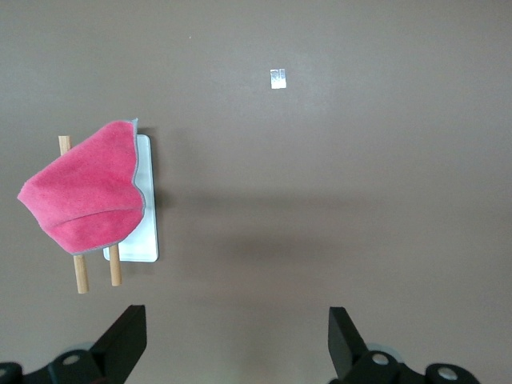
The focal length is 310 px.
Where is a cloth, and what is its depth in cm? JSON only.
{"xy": [84, 199], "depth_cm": 43.0}
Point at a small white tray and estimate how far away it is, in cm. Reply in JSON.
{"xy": [139, 247], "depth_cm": 59.1}
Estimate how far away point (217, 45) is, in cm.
51.2
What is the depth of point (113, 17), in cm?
51.5
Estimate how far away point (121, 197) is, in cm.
45.7
